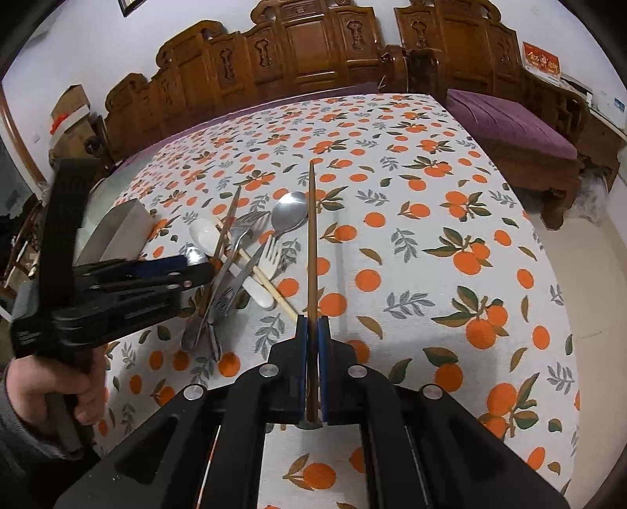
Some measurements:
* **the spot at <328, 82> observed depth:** 37 inches.
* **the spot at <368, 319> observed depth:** 7 inches.
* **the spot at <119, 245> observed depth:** 10 inches.
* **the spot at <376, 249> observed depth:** 8 inches.
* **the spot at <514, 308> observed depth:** 6 inches.
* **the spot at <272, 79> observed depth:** 38 inches.
